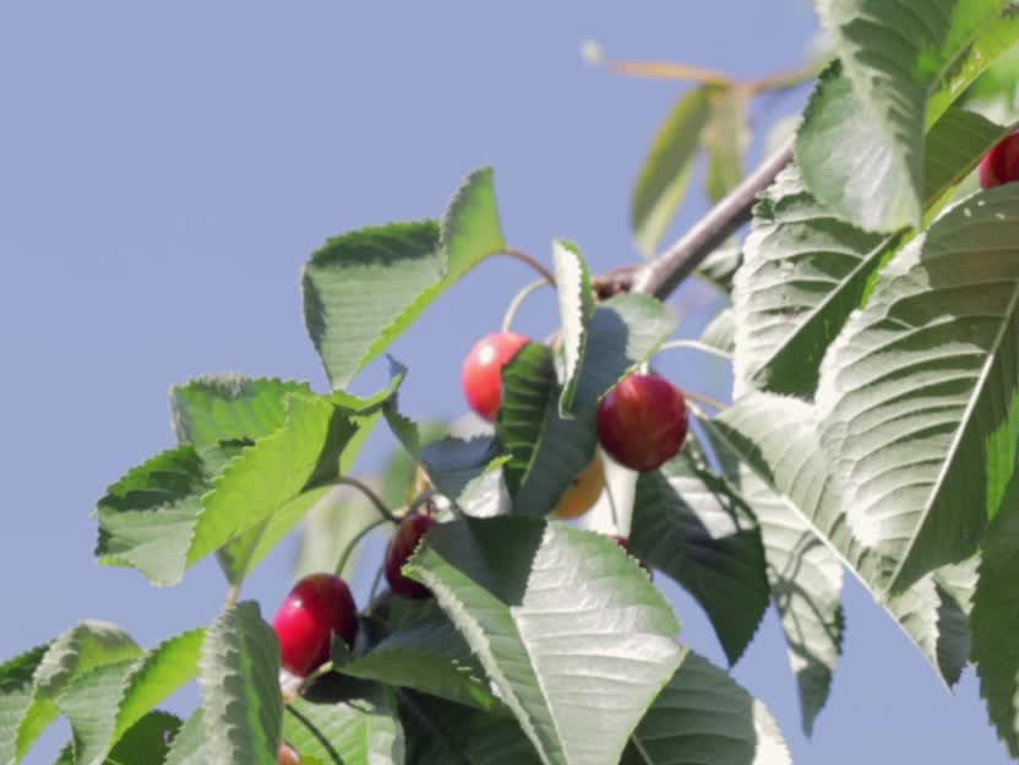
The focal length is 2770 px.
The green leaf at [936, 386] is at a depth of 57.3 cm.
